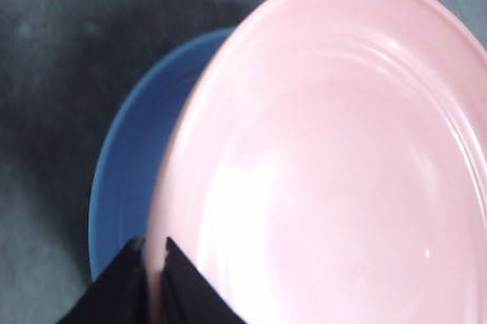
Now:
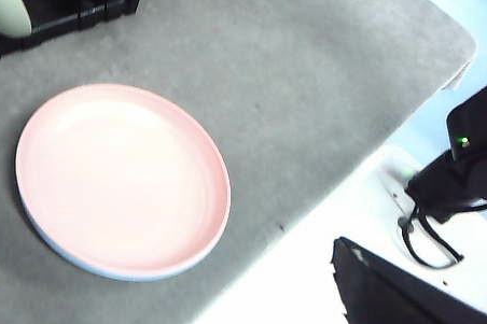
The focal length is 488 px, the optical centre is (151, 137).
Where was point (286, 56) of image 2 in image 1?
out of view
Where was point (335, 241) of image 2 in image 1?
moved
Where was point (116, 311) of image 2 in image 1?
out of view
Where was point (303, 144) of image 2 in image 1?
out of view
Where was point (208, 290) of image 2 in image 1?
out of view
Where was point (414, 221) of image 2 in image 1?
out of view
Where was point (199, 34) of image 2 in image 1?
out of view
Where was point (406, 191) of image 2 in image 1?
out of view
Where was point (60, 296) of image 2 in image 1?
out of view
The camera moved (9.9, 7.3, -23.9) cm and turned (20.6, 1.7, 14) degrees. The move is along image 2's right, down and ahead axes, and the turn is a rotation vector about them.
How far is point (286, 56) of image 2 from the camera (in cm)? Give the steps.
Same point in image 1: out of view, so can't triangulate
Estimated depth ≈ 67.6 cm
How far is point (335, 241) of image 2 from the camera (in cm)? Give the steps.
Same point in image 1: it moved, so can't triangulate
Estimated depth ≈ 12.3 cm
